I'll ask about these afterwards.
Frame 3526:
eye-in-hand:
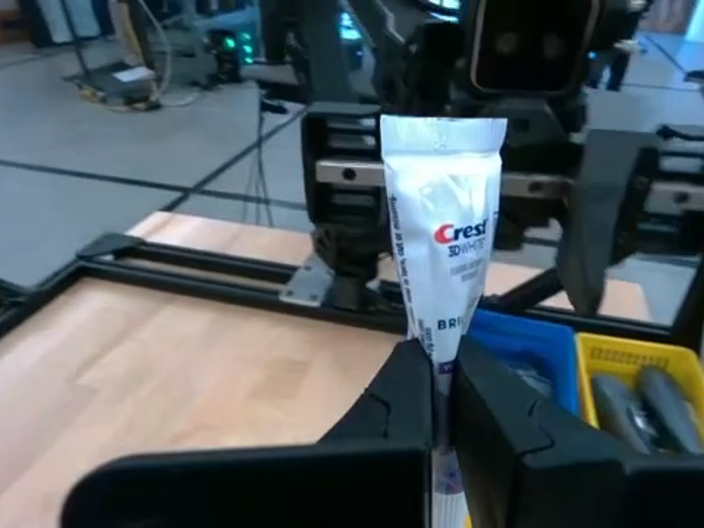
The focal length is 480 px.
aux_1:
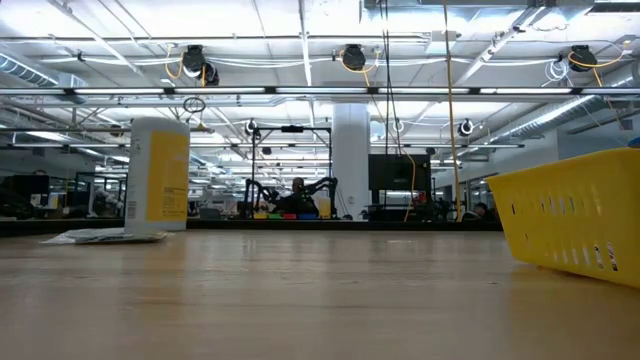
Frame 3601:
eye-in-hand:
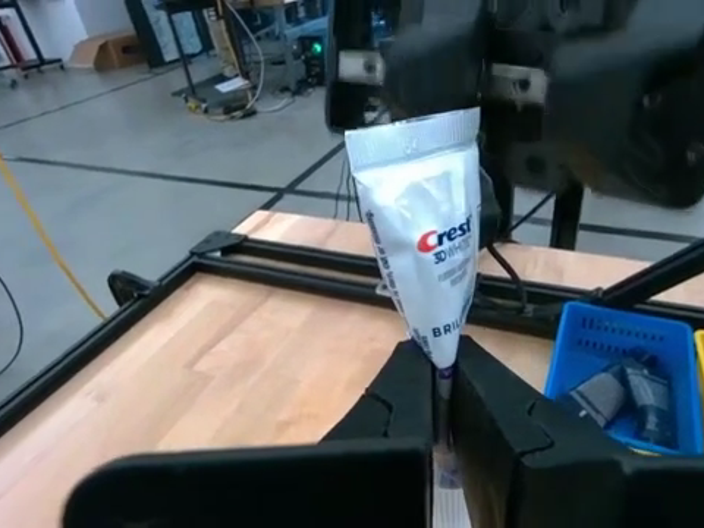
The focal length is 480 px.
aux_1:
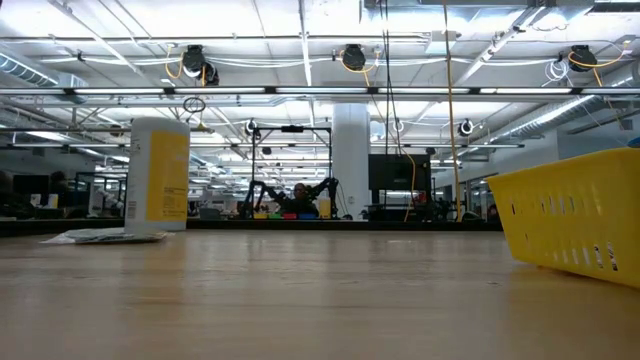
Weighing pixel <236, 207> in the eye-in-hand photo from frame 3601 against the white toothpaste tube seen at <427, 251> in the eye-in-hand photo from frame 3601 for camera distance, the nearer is the white toothpaste tube seen at <427, 251> in the eye-in-hand photo from frame 3601.
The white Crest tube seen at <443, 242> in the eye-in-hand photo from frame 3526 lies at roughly 90 mm from the camera.
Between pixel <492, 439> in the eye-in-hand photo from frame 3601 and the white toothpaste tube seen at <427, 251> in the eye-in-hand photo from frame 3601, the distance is 34 mm.
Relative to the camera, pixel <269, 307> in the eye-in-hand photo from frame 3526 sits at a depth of 585 mm.
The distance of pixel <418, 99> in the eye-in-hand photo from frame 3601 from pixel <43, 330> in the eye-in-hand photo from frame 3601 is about 2386 mm.
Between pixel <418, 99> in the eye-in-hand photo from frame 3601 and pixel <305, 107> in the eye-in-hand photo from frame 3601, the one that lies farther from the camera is pixel <305, 107> in the eye-in-hand photo from frame 3601.
